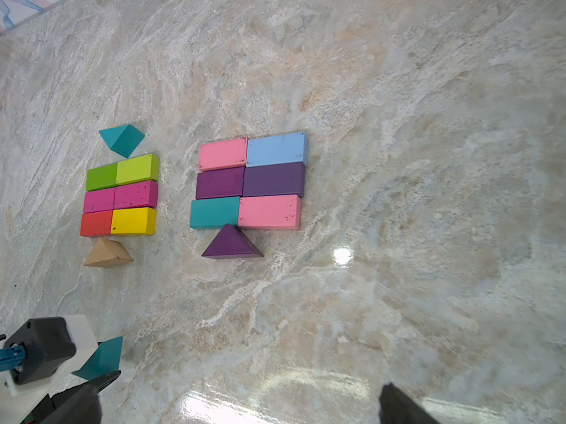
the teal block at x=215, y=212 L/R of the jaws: Left.
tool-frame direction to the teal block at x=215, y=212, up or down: Down.
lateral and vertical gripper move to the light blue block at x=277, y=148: Right by 3.1 cm, then up by 3.5 cm.
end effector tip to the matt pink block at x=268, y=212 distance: 20.2 cm.
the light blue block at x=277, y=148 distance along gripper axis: 23.4 cm.
